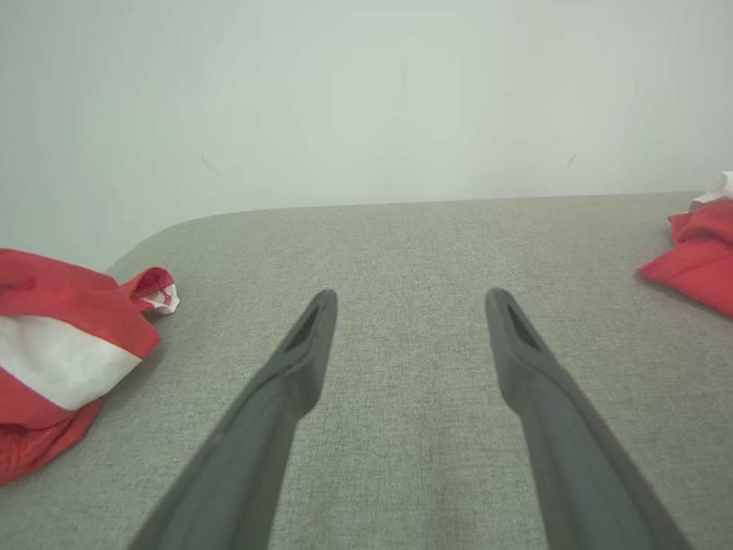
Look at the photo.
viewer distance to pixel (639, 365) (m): 0.21
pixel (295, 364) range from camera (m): 0.08
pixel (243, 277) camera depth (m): 0.34
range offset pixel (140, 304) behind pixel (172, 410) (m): 0.06
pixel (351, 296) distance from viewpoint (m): 0.29
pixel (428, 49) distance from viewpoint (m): 0.53
